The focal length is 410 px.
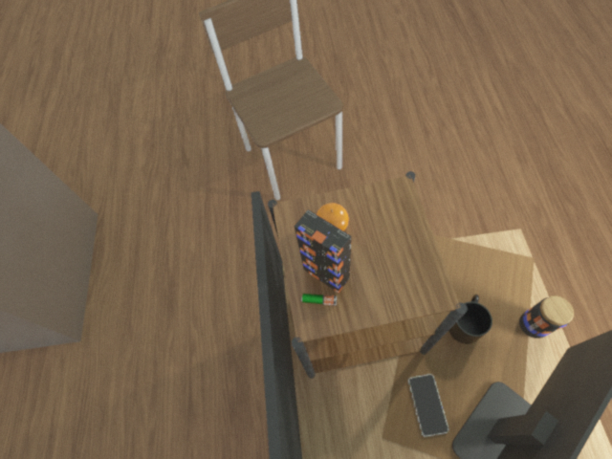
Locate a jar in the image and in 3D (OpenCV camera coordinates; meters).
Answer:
(546, 316), at (0.585, 0.213, 0.998)

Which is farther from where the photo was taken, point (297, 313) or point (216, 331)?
point (216, 331)

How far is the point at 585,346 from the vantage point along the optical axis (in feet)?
3.041

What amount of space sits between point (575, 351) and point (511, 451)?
0.282 meters

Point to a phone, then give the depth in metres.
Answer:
(427, 405), 1.054 metres

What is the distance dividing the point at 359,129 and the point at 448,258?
4.311ft

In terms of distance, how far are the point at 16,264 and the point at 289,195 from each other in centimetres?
123.6

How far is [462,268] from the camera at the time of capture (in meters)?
1.225

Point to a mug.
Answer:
[472,322]

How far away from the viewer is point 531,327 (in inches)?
42.38

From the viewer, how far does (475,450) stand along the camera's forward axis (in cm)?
99.9

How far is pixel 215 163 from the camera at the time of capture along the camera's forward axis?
2.336 meters

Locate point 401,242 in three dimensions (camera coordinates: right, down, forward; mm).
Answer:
(195, 26, 841)

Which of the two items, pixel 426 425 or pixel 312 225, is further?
pixel 426 425

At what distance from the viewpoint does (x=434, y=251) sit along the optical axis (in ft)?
2.712

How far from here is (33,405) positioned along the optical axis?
1.801m

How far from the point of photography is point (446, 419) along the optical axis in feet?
3.407

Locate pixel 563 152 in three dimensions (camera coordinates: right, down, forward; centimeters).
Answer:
(137.3, -41.0, 218.8)

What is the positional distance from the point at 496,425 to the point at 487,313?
269 millimetres

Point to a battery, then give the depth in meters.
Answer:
(318, 298), 0.781 meters

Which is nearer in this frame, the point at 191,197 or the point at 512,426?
the point at 512,426
